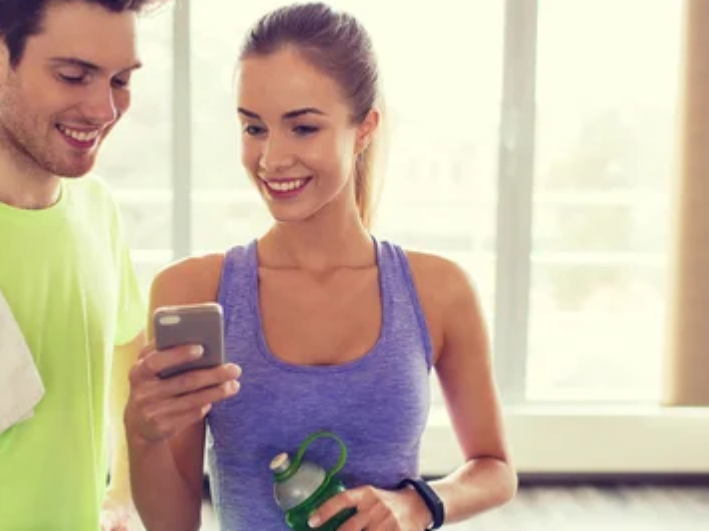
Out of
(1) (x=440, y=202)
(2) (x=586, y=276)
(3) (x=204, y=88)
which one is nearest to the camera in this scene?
(3) (x=204, y=88)

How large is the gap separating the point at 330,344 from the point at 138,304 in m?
0.32

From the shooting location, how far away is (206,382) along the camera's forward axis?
0.91 meters

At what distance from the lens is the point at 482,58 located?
3.78 m

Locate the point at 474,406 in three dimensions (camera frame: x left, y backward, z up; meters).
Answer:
(-0.14, -1.16, -0.17)

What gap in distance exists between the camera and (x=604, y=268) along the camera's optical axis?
730 cm

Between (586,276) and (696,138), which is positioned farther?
(586,276)

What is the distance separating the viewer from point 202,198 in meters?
4.09

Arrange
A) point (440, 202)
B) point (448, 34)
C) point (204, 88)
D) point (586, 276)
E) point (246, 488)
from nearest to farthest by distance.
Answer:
point (246, 488)
point (204, 88)
point (448, 34)
point (440, 202)
point (586, 276)

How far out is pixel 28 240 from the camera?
1.03 metres

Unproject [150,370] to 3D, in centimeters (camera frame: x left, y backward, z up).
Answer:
(20, -91, -10)

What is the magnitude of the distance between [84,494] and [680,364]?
3104 millimetres

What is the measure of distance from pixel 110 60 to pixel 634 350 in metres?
6.55

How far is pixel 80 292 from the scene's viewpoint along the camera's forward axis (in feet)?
3.54

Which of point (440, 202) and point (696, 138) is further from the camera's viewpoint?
point (440, 202)

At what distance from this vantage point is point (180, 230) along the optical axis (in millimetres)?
3619

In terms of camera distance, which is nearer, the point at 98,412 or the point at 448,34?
the point at 98,412

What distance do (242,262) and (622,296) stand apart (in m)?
7.59

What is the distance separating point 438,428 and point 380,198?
2568mm

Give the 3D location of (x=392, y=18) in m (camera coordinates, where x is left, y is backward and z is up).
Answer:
(-0.15, -3.91, 1.02)

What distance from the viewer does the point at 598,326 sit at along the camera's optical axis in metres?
7.18

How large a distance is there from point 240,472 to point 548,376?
580 centimetres

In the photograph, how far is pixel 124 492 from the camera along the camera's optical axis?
1234 millimetres
